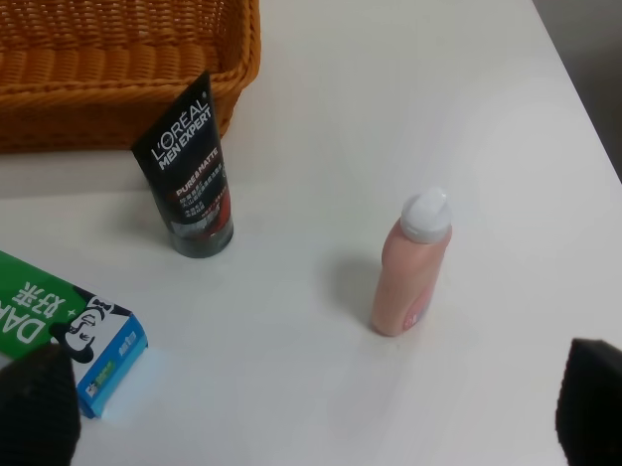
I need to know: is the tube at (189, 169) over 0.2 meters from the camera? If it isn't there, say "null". Yes.
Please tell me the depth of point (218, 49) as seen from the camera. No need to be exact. 0.56 meters.
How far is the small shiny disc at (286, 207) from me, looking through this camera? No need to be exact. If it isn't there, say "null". null
